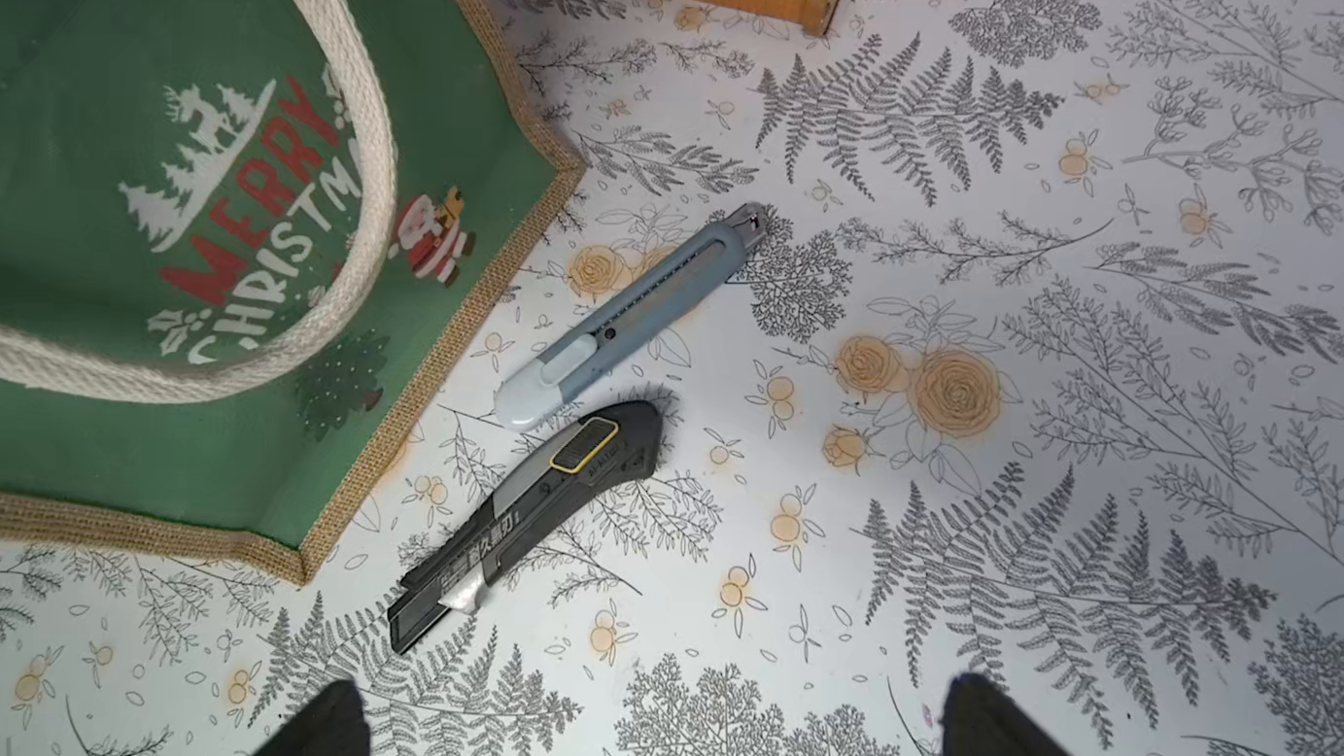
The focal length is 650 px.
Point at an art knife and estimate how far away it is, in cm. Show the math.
Position in the image: (712, 254)
Opposite edges: (498, 420), (766, 214)
Size in pixels = √((766 - 498)² + (420 - 214)²) = 338 px
True size ≈ 17.3 cm
Distance = focal length × true size / size in pixels = 650 × 17.3 / 338 = 33.3 cm
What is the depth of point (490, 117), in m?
0.312
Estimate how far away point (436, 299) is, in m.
0.331
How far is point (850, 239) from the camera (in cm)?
34.4
